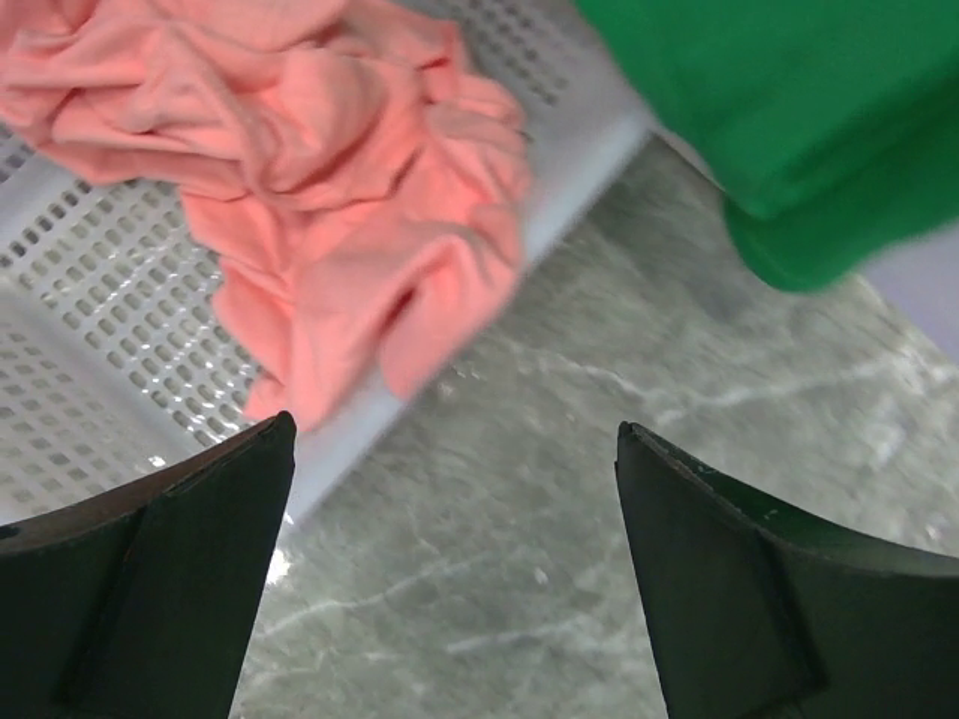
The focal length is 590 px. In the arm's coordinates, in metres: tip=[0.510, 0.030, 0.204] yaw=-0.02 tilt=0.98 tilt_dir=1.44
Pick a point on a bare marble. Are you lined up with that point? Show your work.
Bare marble: at (457, 584)
Where the gripper would land if lowered straight down: (416, 423)
Error right in the picture ~ 0.026 m
Error up in the picture ~ -0.092 m
Picture right, in the arm's axes = (cos(yaw), sin(yaw)) = (cos(-0.02), sin(-0.02)) = (1.000, -0.020)
Picture up, in the arm's axes = (-sin(yaw), cos(yaw)) = (0.020, 1.000)
Move = error right * picture right + error up * picture up = 0.026 * (1.000, -0.020) + (-0.092) * (0.020, 1.000) = (0.024, -0.093) m
Goal = tip + move = (0.510, 0.030) + (0.024, -0.093) = (0.534, -0.063) m
Distance to move = sqrt(0.024**2 + (-0.093)**2) = 0.096 m
Lined up (within 0.02 m)? 0.096 >= 0.02, so no
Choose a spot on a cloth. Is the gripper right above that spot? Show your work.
Cloth: at (337, 149)
Where the gripper would land if lowered straight down: (416, 423)
Error right in the picture ~ -0.044 m
Error up in the picture ~ 0.131 m
Picture right, in the arm's axes = (cos(yaw), sin(yaw)) = (cos(-0.02), sin(-0.02)) = (1.000, -0.020)
Picture up, in the arm's axes = (-sin(yaw), cos(yaw)) = (0.020, 1.000)
Move = error right * picture right + error up * picture up = -0.044 * (1.000, -0.020) + 0.131 * (0.020, 1.000) = (-0.041, 0.132) m
Goal = tip + move = (0.510, 0.030) + (-0.041, 0.132) = (0.469, 0.162) m
Distance to move = sqrt((-0.041)**2 + 0.132**2) = 0.138 m
Lined up (within 0.02 m)? 0.138 >= 0.02, so no
